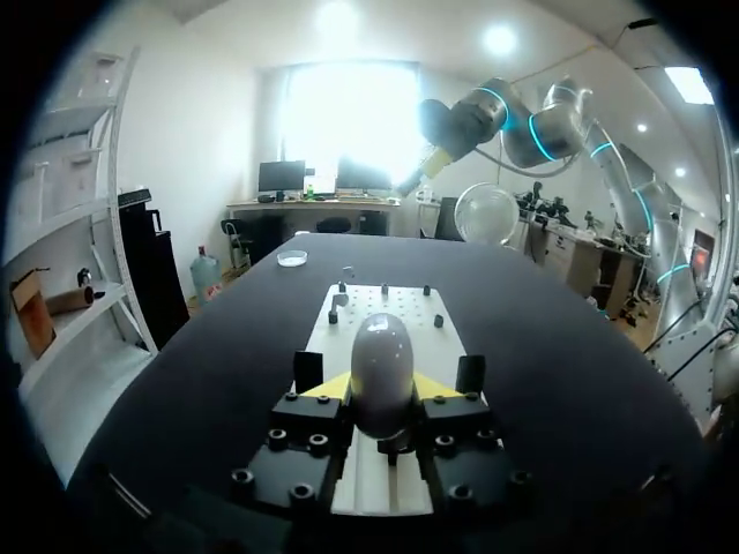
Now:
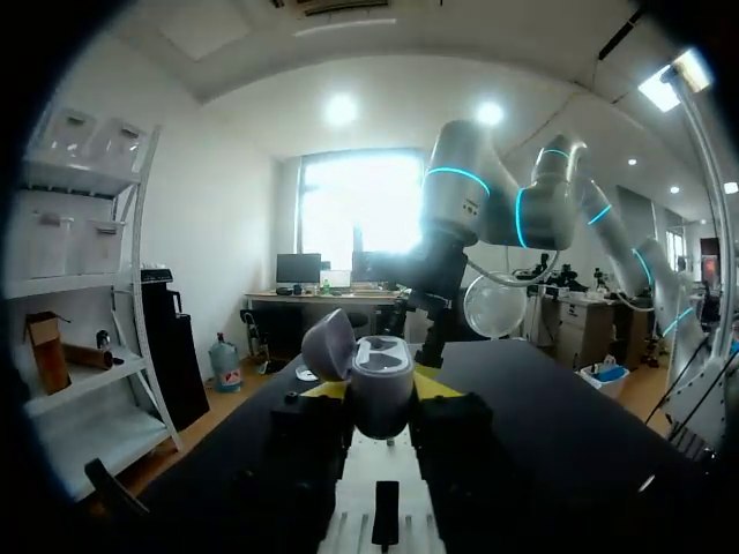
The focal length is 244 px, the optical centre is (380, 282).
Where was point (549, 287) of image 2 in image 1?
[538, 216]
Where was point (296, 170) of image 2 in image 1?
[282, 80]
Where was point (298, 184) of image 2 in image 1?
[284, 93]
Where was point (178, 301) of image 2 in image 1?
[157, 219]
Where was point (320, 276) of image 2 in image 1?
[304, 182]
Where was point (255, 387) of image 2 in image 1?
hidden
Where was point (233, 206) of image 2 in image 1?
[215, 117]
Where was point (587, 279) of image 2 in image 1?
[577, 219]
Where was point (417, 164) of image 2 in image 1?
[415, 77]
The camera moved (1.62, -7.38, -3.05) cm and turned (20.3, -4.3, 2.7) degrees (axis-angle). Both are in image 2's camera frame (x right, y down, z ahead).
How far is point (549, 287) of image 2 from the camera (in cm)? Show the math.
In image 1: (538, 216)
Lens distortion: too large to triangulate
Depth by eye ≈ 179.1 cm
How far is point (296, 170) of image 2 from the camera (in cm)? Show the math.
In image 1: (282, 80)
Lens distortion: too large to triangulate
Depth by eye ≈ 291.6 cm
